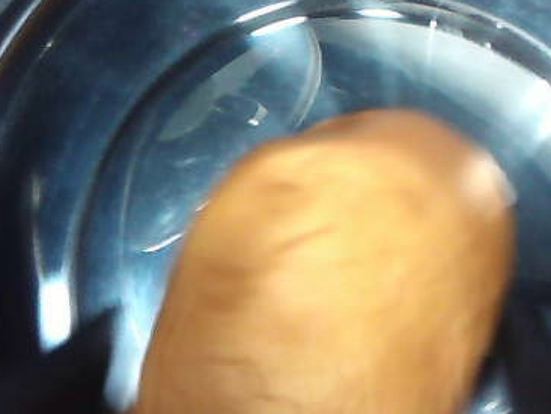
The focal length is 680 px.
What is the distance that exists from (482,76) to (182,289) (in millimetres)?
82

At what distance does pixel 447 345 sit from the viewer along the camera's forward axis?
0.096 m

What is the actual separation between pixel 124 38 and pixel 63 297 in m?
0.066

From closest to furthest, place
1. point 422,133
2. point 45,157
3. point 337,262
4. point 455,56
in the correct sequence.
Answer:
point 337,262 < point 422,133 < point 455,56 < point 45,157

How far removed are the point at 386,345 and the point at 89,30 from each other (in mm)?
102

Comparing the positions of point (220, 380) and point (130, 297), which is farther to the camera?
point (130, 297)

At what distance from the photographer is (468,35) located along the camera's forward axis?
142 millimetres

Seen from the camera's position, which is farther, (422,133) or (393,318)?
(422,133)

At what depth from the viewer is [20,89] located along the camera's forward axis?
0.517 ft

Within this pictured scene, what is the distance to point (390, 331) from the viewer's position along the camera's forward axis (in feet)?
0.302

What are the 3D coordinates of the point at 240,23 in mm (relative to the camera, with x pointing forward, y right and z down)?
(158, -8, -43)

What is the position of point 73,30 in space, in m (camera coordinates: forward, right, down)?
(0.153, -0.045, -0.040)

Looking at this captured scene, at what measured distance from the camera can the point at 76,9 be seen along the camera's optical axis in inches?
5.87

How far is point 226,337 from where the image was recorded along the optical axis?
0.093 metres

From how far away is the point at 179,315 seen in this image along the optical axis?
97mm

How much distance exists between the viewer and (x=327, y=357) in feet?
0.296

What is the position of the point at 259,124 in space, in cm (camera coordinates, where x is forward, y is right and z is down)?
(16.4, -0.4, -2.0)

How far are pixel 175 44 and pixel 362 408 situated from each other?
0.332 feet

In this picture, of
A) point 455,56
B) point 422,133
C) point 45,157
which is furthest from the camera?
point 45,157

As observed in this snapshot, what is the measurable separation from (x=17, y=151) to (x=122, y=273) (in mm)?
39

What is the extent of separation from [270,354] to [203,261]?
16mm

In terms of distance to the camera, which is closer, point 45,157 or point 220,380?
point 220,380

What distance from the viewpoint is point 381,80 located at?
151 mm
